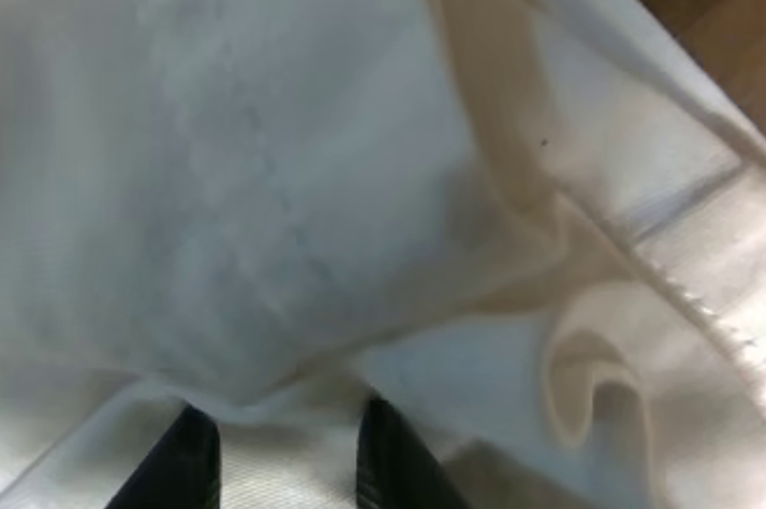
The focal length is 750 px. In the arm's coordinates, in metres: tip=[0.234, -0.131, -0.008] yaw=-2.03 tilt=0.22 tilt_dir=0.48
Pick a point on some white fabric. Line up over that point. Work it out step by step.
White fabric: at (308, 156)
Spot straight below the gripper: (287, 464)
Offset right in the picture ≈ 0.003 m
Offset up in the picture ≈ 0.042 m
Picture right, in the arm's axes = (cos(yaw), sin(yaw)) = (cos(-2.03), sin(-2.03)) = (-0.443, -0.896)
Picture up, in the arm's axes = (-sin(yaw), cos(yaw)) = (0.896, -0.443)
Move = offset right * picture right + offset up * picture up = 0.003 * (-0.443, -0.896) + 0.042 * (0.896, -0.443) = (0.036, -0.021) m
Goal = tip + move = (0.234, -0.131) + (0.036, -0.021) = (0.270, -0.152) m
Length of the move = sqrt(0.036^2 + (-0.021)^2) = 0.042 m
Lined up already (within 0.02 m)? 0.042 >= 0.02, so no
